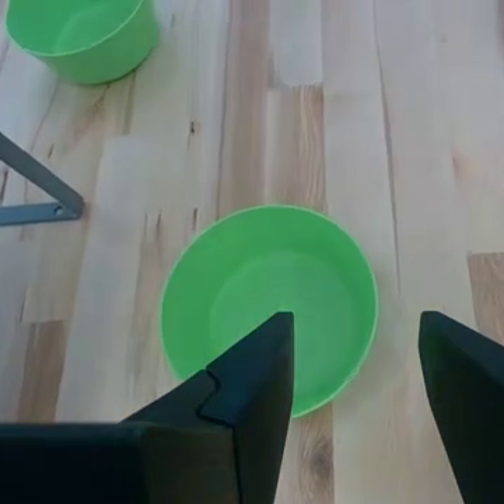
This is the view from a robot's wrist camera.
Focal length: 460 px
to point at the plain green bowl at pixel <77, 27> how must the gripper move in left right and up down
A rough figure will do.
23 centimeters to the left, 11 centimeters up
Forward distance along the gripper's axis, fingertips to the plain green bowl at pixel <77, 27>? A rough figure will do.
35 centimeters
